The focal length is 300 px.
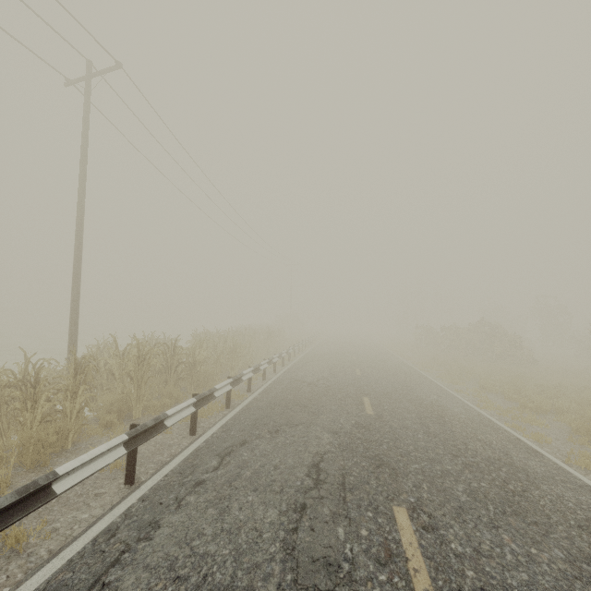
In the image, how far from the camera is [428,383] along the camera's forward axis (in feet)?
43.5

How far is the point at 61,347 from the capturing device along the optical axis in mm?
21844

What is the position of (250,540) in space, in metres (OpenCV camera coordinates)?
(-0.50, 2.76, 3.33)

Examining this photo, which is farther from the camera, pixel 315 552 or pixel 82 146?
pixel 82 146

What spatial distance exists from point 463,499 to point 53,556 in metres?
5.18

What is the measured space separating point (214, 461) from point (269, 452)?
3.27 feet

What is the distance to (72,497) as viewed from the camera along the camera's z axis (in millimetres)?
4293

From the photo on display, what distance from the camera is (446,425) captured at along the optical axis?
7633 millimetres

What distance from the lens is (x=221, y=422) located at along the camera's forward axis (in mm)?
7148

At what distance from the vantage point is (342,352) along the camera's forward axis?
920 inches

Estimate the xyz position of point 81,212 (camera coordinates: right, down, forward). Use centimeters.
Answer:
(-791, -306, 1093)

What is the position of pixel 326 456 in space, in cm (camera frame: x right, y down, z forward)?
(57, 296, 543)

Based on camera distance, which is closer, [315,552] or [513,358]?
[315,552]

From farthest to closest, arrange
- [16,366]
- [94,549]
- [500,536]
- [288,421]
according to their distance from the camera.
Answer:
1. [16,366]
2. [288,421]
3. [500,536]
4. [94,549]

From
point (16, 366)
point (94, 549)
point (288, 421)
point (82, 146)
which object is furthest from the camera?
point (16, 366)

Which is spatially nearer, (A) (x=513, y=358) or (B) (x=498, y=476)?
(B) (x=498, y=476)

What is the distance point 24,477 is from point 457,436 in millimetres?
8399

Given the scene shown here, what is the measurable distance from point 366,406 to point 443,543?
17.5 feet

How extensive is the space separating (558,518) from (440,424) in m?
3.59

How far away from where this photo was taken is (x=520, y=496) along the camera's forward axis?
4.55m

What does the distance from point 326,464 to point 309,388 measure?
5.69 m

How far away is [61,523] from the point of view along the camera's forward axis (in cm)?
374
